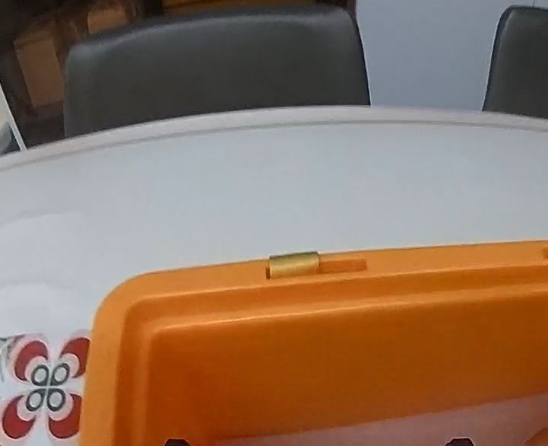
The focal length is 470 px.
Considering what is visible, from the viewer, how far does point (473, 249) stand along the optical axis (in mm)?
184

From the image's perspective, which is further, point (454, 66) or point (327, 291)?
point (454, 66)

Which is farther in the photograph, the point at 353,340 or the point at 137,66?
the point at 137,66

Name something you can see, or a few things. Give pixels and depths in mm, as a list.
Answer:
- open orange bin (141,360): 171 mm
- table (248,192): 449 mm

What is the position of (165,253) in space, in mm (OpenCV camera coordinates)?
(-94, 24, 399)

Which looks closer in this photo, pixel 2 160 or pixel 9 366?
pixel 9 366

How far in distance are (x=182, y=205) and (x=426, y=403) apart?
11.45 inches

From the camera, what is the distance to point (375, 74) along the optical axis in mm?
974

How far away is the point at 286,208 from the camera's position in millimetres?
431

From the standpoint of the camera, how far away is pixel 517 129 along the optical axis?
1.726 ft

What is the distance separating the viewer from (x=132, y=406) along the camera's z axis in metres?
0.155

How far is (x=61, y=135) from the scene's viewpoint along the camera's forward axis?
121.0cm

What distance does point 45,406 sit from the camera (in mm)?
298

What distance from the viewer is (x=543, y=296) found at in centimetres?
18.4

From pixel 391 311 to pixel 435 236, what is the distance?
0.233 meters

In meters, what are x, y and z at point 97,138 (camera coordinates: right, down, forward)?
(-0.219, -0.114, 0.553)

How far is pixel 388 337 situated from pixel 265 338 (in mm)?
54

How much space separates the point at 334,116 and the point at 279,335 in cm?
39.8
